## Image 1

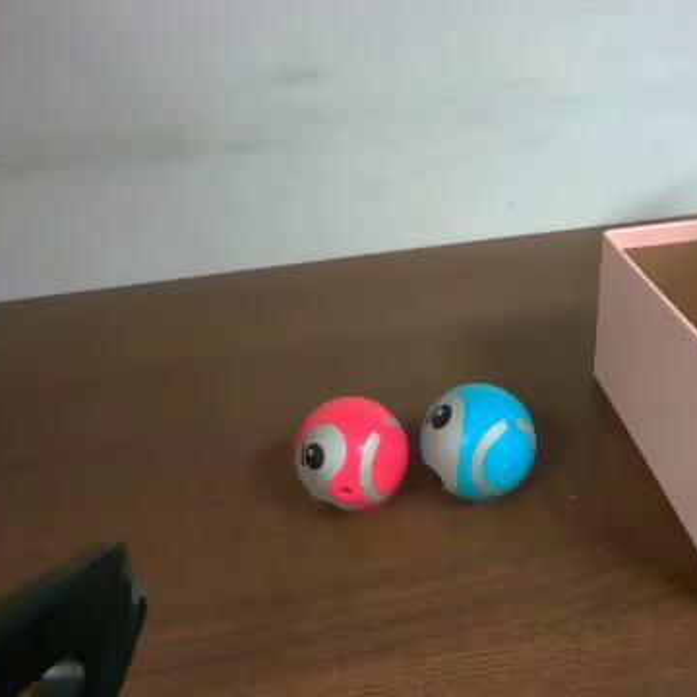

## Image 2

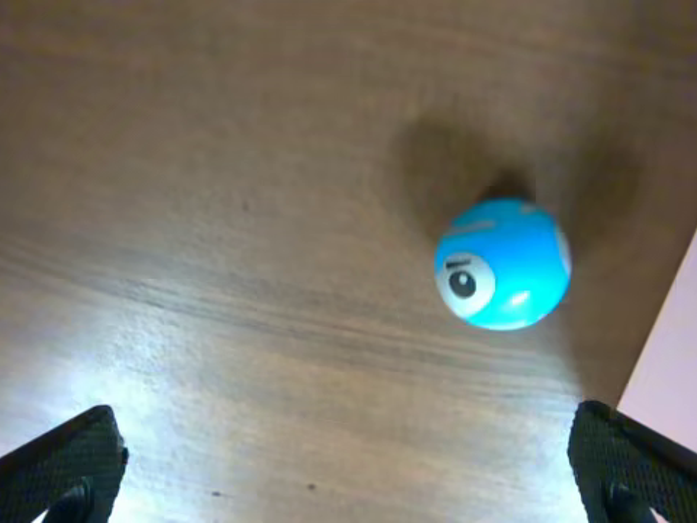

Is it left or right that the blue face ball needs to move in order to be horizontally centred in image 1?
left

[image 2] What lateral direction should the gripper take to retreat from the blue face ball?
left

